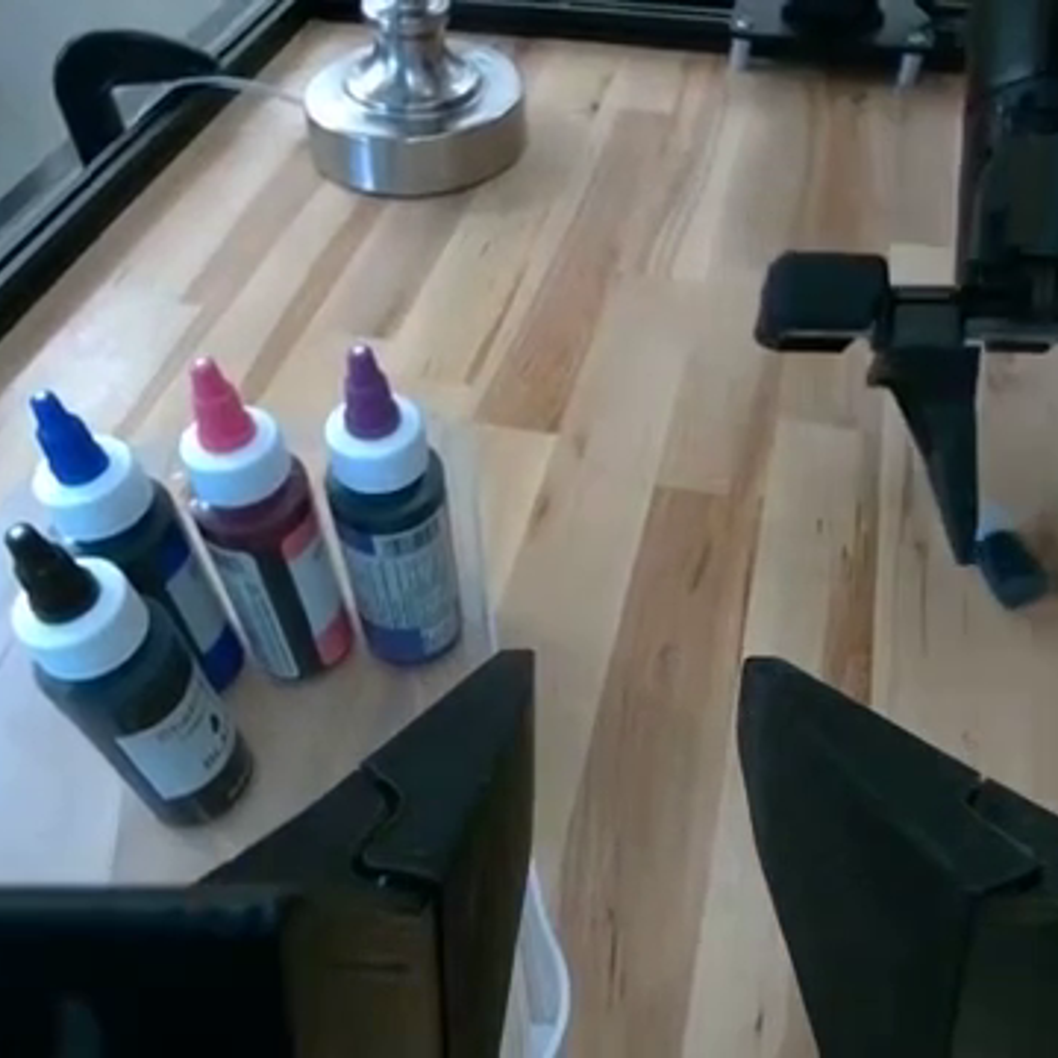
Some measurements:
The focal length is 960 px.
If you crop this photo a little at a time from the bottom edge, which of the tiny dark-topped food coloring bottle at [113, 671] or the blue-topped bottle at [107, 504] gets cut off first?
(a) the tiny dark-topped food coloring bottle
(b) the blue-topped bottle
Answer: (a)
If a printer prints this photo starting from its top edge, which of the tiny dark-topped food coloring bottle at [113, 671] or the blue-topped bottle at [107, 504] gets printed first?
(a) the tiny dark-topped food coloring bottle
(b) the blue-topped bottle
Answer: (b)
